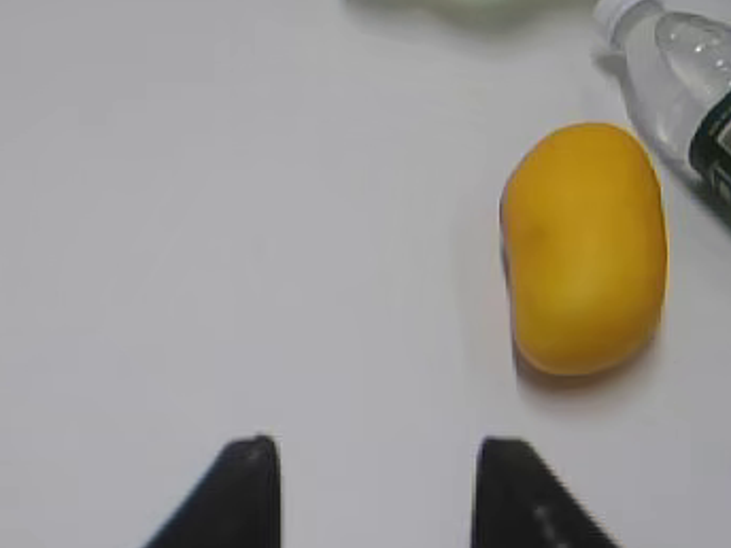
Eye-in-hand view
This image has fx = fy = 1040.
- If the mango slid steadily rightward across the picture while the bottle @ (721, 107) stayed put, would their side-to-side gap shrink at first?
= yes
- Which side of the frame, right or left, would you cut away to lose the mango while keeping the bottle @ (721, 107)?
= left
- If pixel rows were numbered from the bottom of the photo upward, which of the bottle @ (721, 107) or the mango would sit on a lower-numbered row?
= the mango
